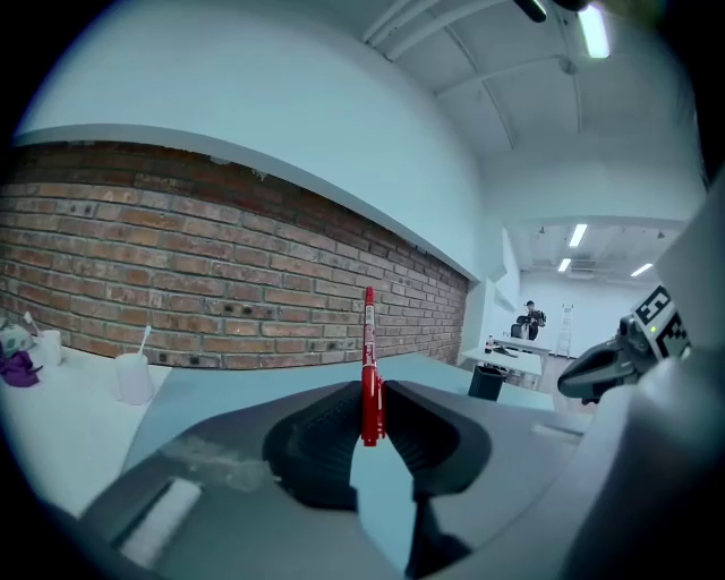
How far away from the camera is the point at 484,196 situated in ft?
5.137

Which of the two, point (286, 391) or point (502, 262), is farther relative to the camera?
point (502, 262)

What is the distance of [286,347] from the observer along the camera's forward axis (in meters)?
0.575

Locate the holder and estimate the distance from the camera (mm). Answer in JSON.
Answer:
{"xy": [487, 382], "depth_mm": 456}

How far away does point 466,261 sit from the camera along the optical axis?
1.236 meters

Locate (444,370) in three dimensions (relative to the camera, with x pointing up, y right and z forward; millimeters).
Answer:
(-381, 396, 779)

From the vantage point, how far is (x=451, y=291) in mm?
1364

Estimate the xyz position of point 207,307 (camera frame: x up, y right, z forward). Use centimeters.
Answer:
(-3.7, -47.8, 41.2)

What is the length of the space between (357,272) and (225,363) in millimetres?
609

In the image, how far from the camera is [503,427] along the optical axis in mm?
44

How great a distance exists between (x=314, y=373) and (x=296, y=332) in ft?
0.540

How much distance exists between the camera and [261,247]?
50.3 cm

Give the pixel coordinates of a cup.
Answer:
[131, 377]

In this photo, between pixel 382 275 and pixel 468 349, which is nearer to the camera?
pixel 382 275

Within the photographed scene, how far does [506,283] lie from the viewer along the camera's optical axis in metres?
2.691

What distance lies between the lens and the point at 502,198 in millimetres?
1417

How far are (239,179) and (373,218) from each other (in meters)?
0.528

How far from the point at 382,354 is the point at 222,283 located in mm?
775

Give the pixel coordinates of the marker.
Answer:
(368, 364)

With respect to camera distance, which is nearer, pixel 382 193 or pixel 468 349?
pixel 382 193
